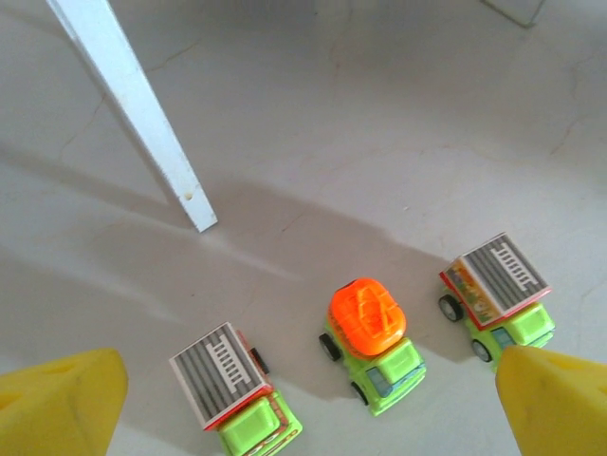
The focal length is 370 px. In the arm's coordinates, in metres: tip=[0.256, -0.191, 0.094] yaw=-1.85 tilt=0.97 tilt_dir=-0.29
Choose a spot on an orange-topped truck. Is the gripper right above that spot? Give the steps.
Orange-topped truck: at (370, 342)
Going straight down, the gripper lands at: (309, 398)
Offset right in the image ≈ 0.023 m
Offset up in the image ≈ 0.016 m
Image right, in the arm's axes = (cos(yaw), sin(yaw)) = (cos(-1.85), sin(-1.85)) = (-0.276, -0.961)
Image up, in the arm's axes = (-sin(yaw), cos(yaw)) = (0.961, -0.276)
Move = offset right × image right + offset up × image up = 0.023 × (-0.276, -0.961) + 0.016 × (0.961, -0.276) = (0.009, -0.027) m
New position = tip + move = (0.256, -0.191) + (0.009, -0.027) = (0.265, -0.218) m
Length of the move = √(0.009² + (-0.027)²) = 0.028 m
Lined up (within 0.02 m)? 0.028 ≥ 0.02, so no
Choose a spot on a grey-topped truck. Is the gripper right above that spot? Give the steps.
Grey-topped truck: at (232, 389)
Going straight down, the gripper lands at: (309, 398)
Offset right in the image ≈ -0.028 m
Offset up in the image ≈ -0.001 m
Image right, in the arm's axes = (cos(yaw), sin(yaw)) = (cos(-1.85), sin(-1.85)) = (-0.276, -0.961)
Image up, in the arm's axes = (-sin(yaw), cos(yaw)) = (0.961, -0.276)
Move = offset right × image right + offset up × image up = -0.028 × (-0.276, -0.961) + (-0.001) × (0.961, -0.276) = (0.007, 0.027) m
New position = tip + move = (0.256, -0.191) + (0.007, 0.027) = (0.263, -0.164) m
Length of the move = √(0.007² + 0.027²) = 0.028 m
Lined up (within 0.02 m)? 0.028 ≥ 0.02, so no
